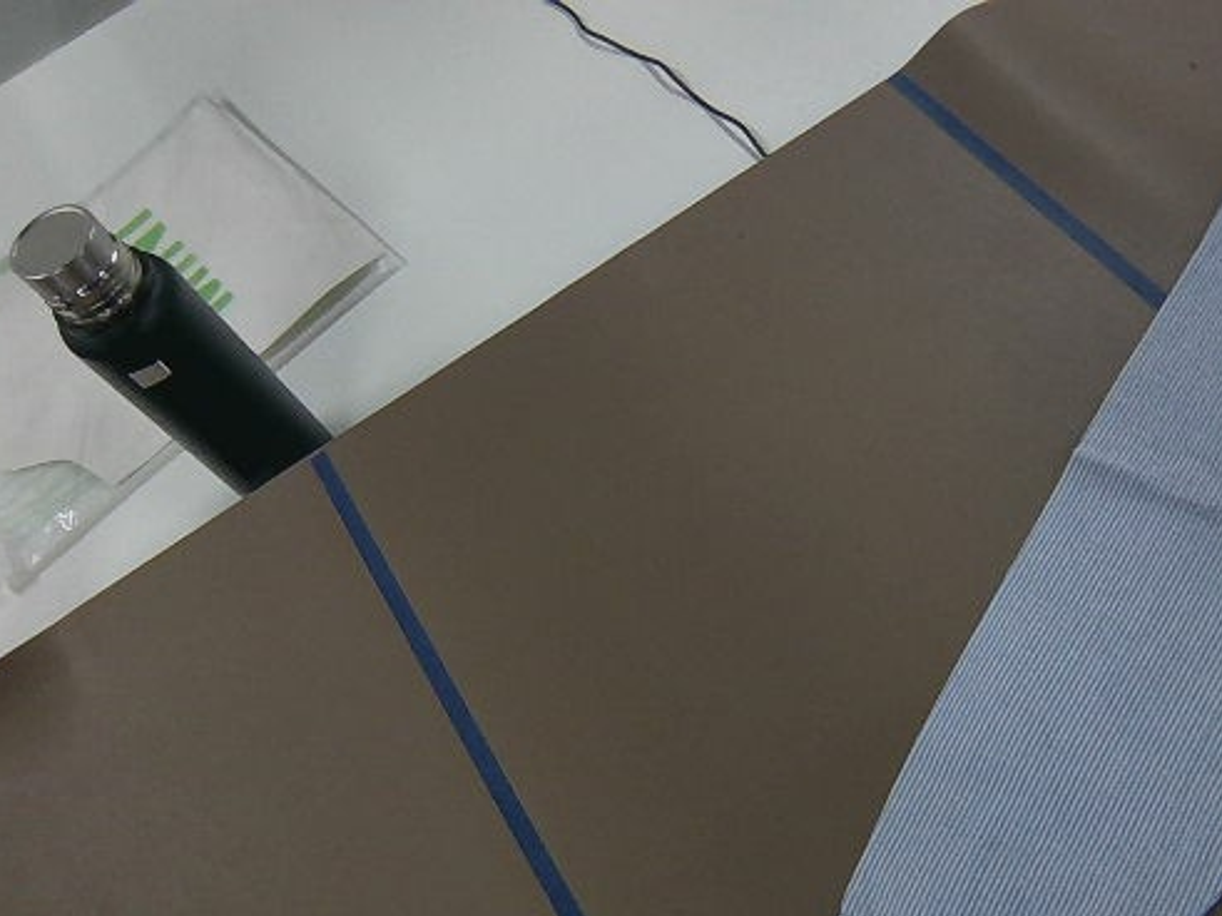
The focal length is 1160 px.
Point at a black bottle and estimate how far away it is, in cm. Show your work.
Pixel: (128, 312)
Opposite edges: (119, 389), (207, 305)
Size in pixels = sqrt((207 - 119)**2 + (389 - 305)**2) = 122 px
Physical size ~ 6.6 cm
Distance = focal length * physical size / size in pixels = 1160 * 6.6 / 122 = 62.8 cm
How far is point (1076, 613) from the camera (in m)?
0.523
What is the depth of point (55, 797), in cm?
59.2
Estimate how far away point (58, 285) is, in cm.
58.3
